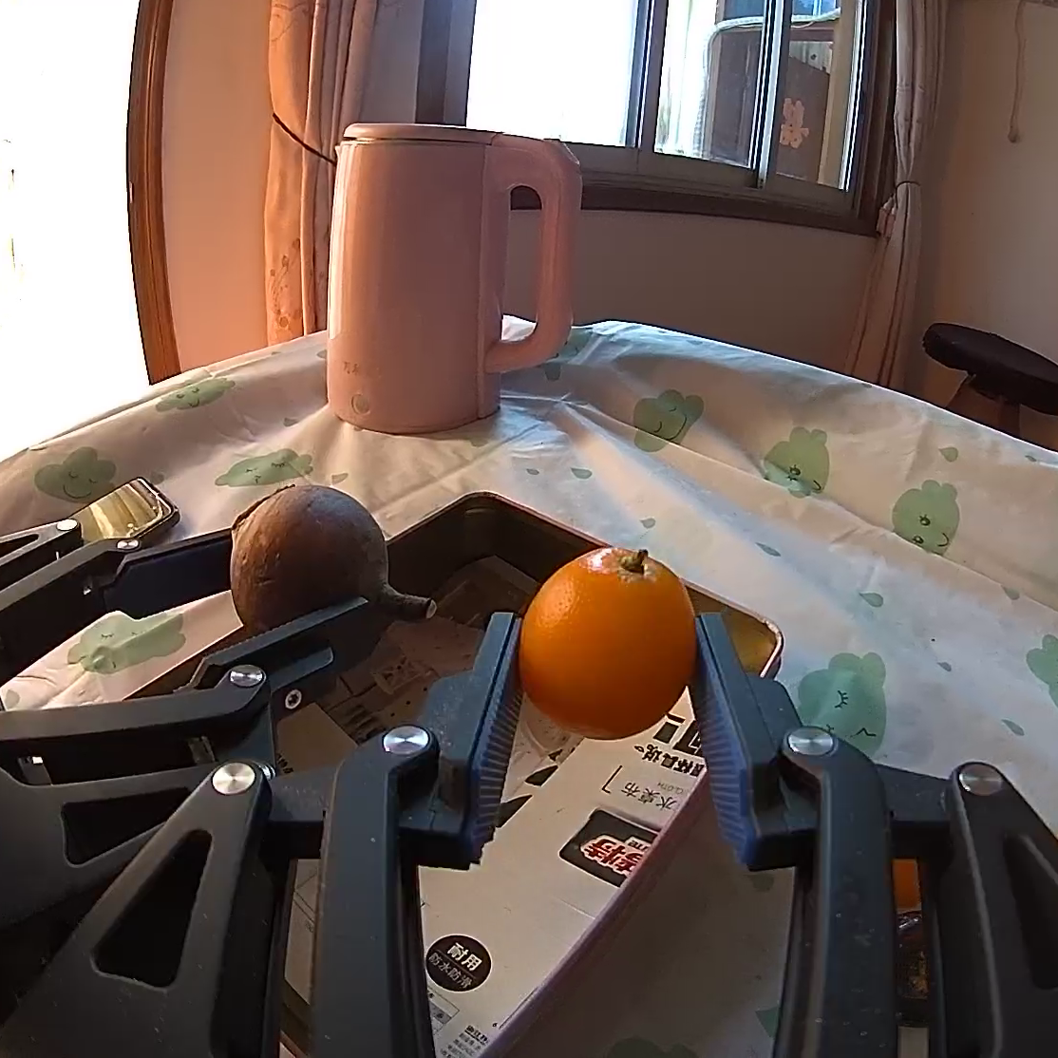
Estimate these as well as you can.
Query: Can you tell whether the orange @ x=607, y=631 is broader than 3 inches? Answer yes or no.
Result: No
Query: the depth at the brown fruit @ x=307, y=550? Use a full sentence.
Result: The camera is separated from the brown fruit @ x=307, y=550 by 5.2 inches.
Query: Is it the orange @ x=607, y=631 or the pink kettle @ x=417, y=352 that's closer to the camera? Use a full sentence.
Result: Out of the orange @ x=607, y=631 and the pink kettle @ x=417, y=352, closest to the camera is the orange.
